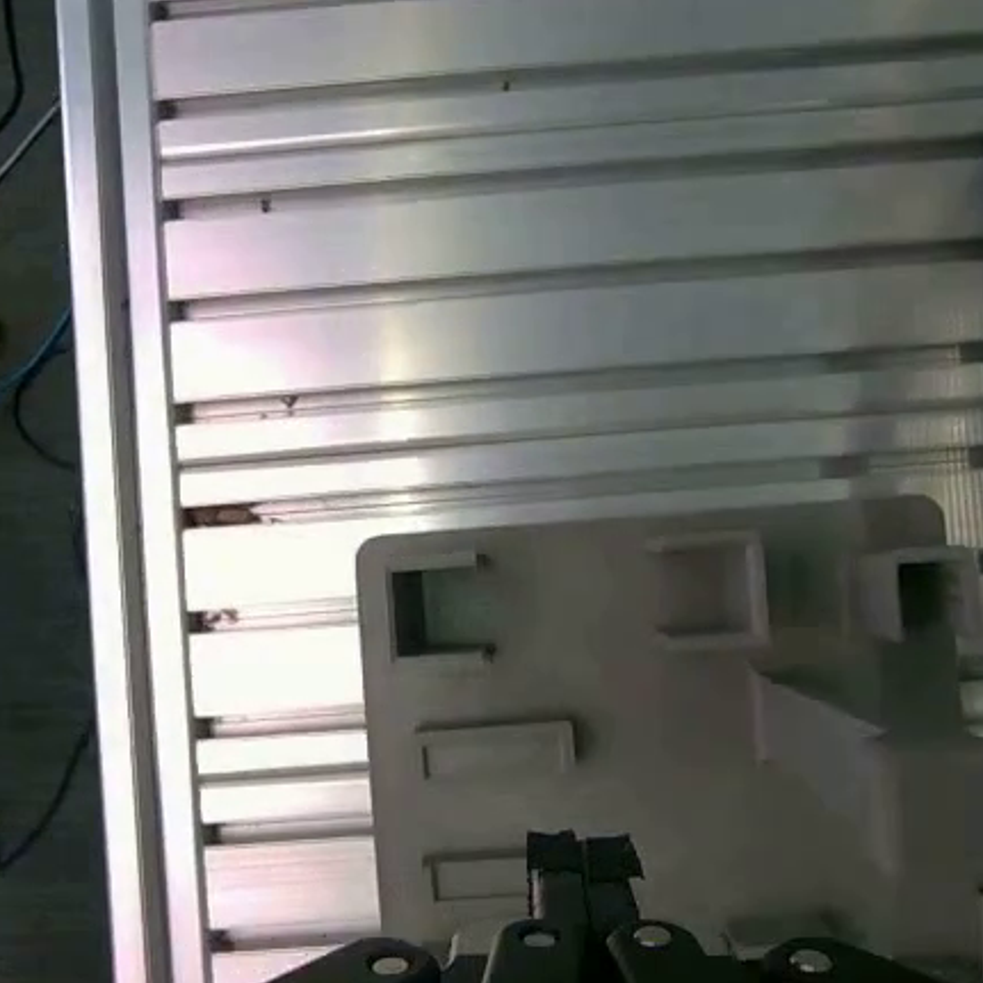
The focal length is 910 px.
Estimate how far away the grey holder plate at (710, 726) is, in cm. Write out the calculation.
Real size ≈ 22.2 cm
Opposite edges: (371, 768), (974, 731)
Size in the image = sqrt((974 - 371)^2 + (768 - 731)^2) = 604 px
Depth = focal length * real size / size in the image = 910 * 22.2 / 604 = 33.4 cm
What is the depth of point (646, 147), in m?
0.341
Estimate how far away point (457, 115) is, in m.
0.342
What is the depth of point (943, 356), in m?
0.336
